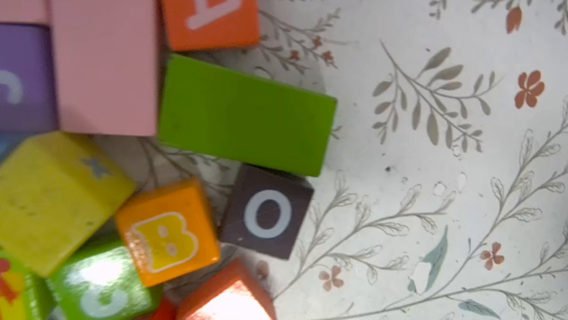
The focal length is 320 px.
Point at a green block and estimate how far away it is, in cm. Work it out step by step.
Pixel: (253, 120)
Edges: (163, 97), (328, 139)
Size in the image = sqrt((328 - 163)^2 + (139 - 97)^2) = 170 px
Real size ≈ 6.0 cm
Depth = focal length * real size / size in the image = 320 * 6.0 / 170 = 11.3 cm
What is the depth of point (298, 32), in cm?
13.0
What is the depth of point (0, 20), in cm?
9.7
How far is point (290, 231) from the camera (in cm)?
13.0
